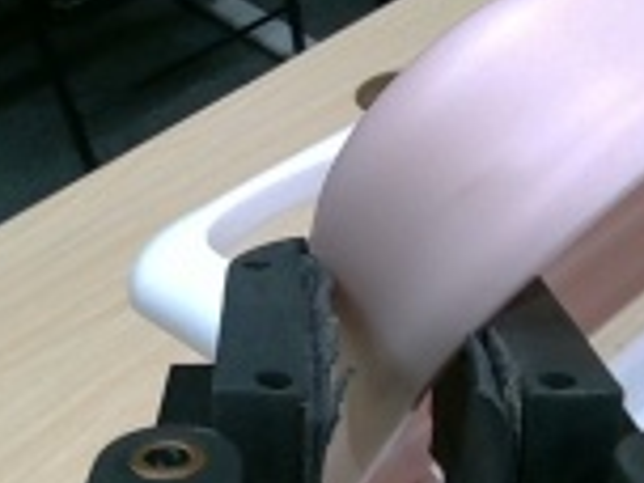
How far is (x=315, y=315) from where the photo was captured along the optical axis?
9.1 centimetres

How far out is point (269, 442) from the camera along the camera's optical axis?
0.245 feet

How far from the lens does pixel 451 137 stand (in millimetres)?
90

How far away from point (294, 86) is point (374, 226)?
0.51 m

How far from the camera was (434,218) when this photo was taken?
92 mm

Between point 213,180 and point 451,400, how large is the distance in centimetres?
45.6

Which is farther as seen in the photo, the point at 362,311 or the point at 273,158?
the point at 273,158

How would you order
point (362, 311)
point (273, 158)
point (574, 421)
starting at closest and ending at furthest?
point (574, 421), point (362, 311), point (273, 158)

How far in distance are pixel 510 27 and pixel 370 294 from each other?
30mm

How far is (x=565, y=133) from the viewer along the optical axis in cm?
8.7

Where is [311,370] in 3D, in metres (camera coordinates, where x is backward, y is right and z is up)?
(-0.081, -0.001, -0.011)

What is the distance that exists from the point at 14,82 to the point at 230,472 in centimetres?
200.9

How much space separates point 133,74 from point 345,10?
47.3 centimetres

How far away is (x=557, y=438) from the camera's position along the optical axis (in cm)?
7.5

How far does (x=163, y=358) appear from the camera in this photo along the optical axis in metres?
0.44

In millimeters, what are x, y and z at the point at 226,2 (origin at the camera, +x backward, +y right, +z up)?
(-2031, -210, 523)

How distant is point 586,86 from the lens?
0.288 ft

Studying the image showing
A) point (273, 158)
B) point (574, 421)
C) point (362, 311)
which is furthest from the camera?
point (273, 158)

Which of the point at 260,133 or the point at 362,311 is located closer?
the point at 362,311

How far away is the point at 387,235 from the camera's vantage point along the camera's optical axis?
0.312 ft

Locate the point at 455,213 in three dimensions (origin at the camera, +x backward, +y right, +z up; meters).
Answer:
(-0.091, 0.013, 0.003)

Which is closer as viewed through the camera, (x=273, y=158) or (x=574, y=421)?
(x=574, y=421)

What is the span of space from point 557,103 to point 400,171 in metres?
0.02
